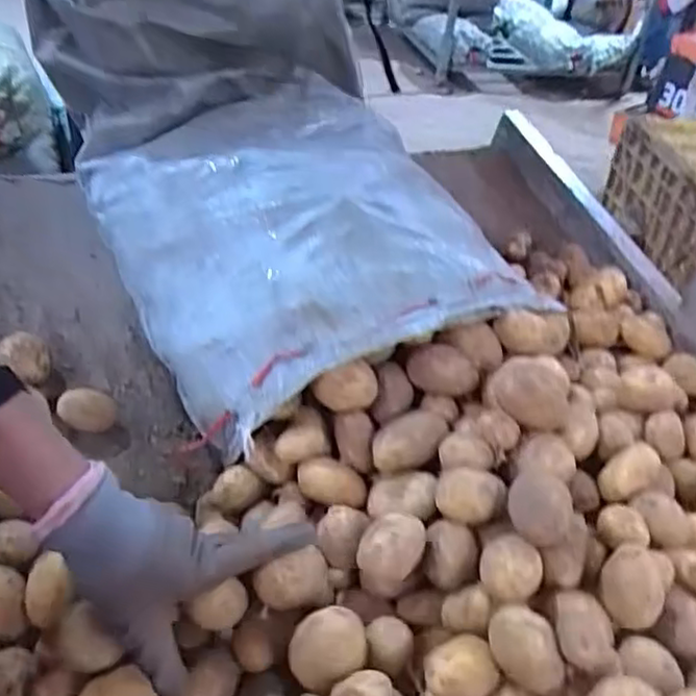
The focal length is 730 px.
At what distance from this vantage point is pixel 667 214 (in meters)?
1.00

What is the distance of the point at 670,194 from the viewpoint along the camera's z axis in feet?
3.26

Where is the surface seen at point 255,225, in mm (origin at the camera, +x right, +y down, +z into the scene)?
(-79, -105, 628)

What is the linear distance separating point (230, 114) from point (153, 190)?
12.7cm

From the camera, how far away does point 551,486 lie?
1.609ft

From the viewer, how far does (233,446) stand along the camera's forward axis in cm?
58.3

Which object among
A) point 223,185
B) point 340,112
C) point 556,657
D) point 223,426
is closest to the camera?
point 556,657

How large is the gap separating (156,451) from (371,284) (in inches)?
9.24

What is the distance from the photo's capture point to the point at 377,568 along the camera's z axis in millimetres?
473

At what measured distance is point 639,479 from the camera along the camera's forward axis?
1.778 ft

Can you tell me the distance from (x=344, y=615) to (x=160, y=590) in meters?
0.12

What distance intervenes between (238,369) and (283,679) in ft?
0.75

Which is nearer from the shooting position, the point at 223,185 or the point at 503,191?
the point at 223,185

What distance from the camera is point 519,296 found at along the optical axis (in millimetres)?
614

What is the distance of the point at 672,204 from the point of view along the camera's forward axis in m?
0.99

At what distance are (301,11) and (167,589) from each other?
0.57 m

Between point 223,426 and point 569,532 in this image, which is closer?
point 569,532

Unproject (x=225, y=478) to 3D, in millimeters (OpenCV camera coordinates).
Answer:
(-95, 102, 568)

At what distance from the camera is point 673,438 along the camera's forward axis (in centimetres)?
58.7

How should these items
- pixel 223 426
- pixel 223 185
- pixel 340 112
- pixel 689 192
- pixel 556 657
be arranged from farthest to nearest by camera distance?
pixel 689 192 → pixel 340 112 → pixel 223 185 → pixel 223 426 → pixel 556 657

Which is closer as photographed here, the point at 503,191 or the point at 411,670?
the point at 411,670

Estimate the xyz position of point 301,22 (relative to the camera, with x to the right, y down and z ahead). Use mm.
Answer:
(-47, -332, 744)

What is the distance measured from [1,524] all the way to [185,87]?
444mm
